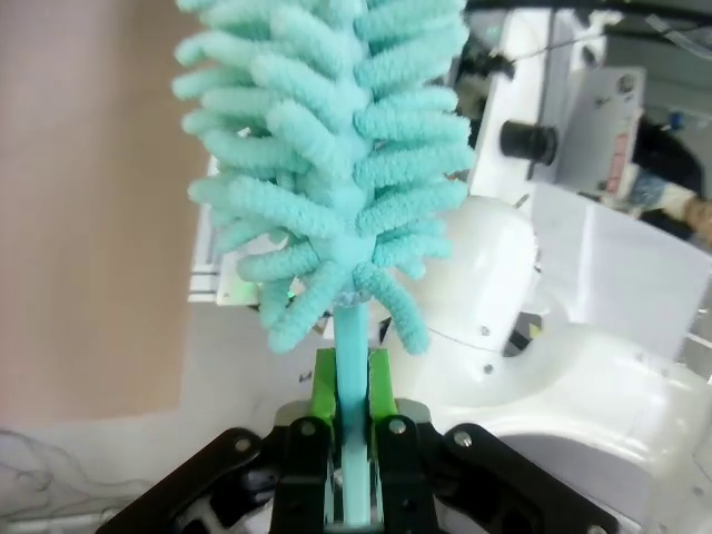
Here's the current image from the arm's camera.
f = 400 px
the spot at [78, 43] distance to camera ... 24.5 centimetres.
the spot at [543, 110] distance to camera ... 82.7 centimetres.
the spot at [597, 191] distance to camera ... 83.5 centimetres.
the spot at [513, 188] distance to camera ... 84.7 centimetres.
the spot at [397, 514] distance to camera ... 7.4 centimetres.
